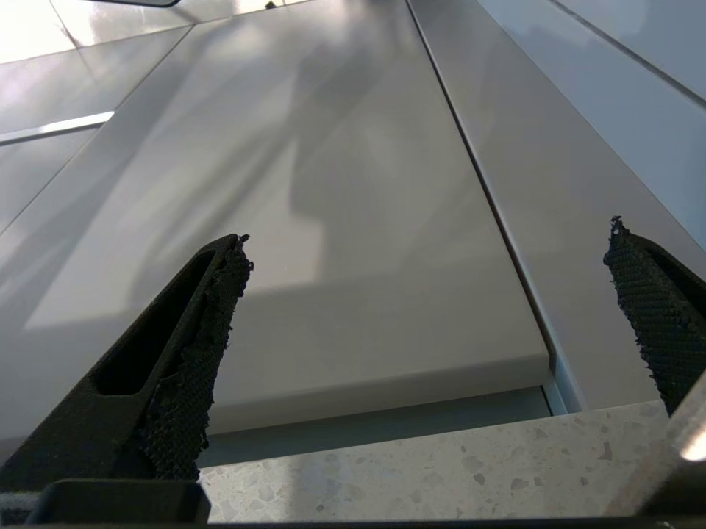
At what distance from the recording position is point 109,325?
1.000 feet

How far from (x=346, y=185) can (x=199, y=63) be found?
0.367 meters

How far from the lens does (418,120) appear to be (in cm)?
42.6

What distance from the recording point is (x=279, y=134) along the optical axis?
1.479 feet

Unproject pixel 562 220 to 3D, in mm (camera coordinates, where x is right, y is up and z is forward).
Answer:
(135, 28, 297)

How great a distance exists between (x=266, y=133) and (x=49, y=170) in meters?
0.219

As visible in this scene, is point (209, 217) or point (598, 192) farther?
point (209, 217)

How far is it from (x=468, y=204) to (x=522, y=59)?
25.0 cm

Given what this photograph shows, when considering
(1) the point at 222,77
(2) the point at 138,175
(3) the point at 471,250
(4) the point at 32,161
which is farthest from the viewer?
(1) the point at 222,77

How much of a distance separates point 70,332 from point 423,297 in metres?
0.223

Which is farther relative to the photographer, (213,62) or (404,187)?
(213,62)

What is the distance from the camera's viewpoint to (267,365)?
9.99 inches

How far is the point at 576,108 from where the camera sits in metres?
0.392

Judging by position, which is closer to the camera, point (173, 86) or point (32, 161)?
point (32, 161)

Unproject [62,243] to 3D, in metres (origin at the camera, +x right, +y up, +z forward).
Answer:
(-0.228, 0.017, 0.382)

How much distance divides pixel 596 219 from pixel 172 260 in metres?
0.289

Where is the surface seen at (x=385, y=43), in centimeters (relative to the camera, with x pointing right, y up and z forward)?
(3.9, 26.5, 56.2)

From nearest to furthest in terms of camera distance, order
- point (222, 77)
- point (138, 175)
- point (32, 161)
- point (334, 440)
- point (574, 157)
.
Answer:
1. point (334, 440)
2. point (574, 157)
3. point (138, 175)
4. point (32, 161)
5. point (222, 77)

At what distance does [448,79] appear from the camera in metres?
0.475

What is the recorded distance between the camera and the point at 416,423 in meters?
0.228

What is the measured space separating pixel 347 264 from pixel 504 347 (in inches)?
4.52

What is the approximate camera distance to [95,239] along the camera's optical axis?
1.236 feet

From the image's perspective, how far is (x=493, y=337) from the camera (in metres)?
0.242
